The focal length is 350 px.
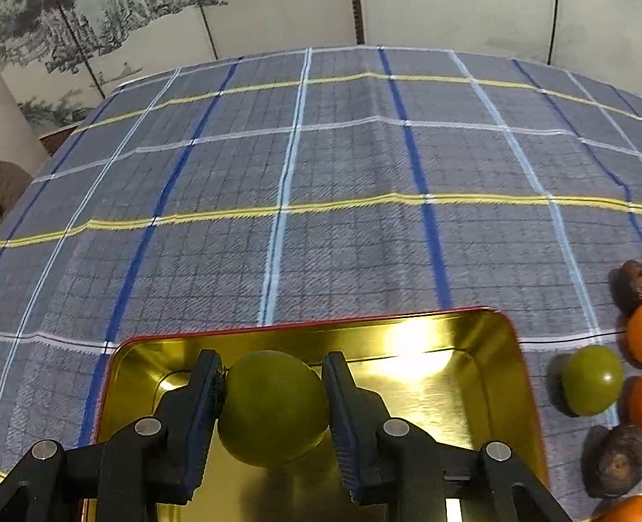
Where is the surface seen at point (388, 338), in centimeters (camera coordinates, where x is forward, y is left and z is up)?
(15.2, -3.0, -3.4)

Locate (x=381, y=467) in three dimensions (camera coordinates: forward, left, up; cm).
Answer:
(6.8, -1.5, -4.6)

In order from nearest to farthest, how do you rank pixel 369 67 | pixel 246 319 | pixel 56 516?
pixel 56 516, pixel 246 319, pixel 369 67

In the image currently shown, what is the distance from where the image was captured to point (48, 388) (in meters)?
0.17

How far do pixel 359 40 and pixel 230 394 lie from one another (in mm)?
834

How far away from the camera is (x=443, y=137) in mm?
286

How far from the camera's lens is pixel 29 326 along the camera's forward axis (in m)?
0.20

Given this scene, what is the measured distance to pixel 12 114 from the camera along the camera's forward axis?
1.00 metres

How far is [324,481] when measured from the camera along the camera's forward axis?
139mm

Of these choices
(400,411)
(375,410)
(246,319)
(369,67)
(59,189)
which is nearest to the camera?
(375,410)

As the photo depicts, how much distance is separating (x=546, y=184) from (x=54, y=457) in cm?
33.2

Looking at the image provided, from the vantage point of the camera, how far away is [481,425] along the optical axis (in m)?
0.15

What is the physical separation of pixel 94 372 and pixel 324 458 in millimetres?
148

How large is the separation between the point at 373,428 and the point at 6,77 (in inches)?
67.82

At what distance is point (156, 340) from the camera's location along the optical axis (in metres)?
0.14

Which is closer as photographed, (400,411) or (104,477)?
(104,477)

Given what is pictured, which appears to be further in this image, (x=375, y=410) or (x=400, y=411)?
(x=400, y=411)

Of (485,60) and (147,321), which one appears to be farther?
(485,60)

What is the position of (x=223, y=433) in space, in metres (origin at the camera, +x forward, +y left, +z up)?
(0.098, 0.029, -0.054)

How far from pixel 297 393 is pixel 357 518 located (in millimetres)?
86

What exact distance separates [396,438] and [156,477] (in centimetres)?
5.5

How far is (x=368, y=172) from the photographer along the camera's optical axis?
0.863ft

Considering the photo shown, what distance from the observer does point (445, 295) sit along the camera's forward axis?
194 millimetres
